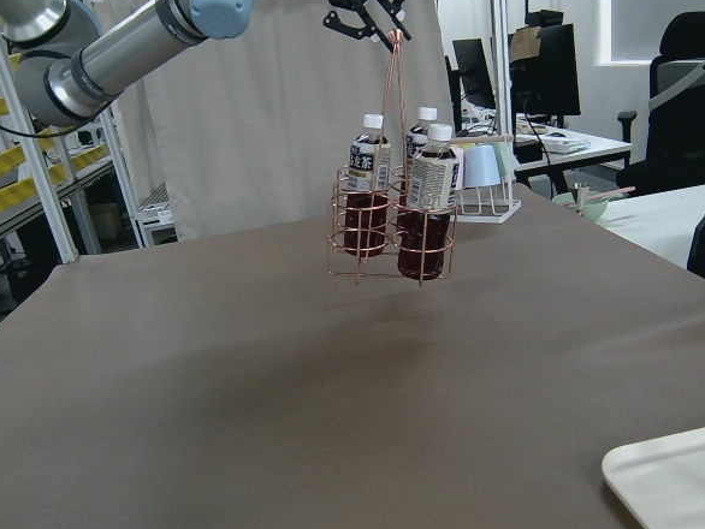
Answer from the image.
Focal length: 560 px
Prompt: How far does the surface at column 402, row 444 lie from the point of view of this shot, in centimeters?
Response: 57.9 cm

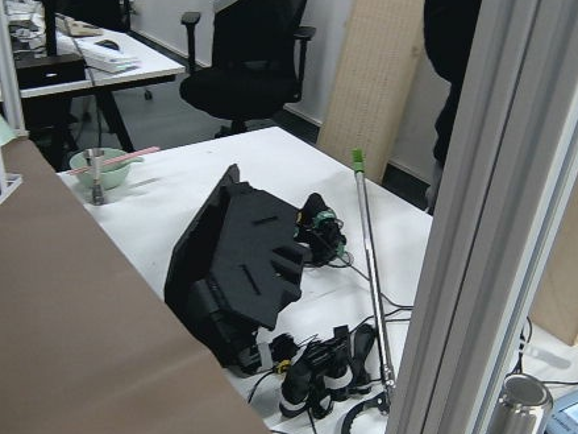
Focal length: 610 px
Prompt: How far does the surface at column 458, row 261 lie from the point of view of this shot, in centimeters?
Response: 36.5 cm

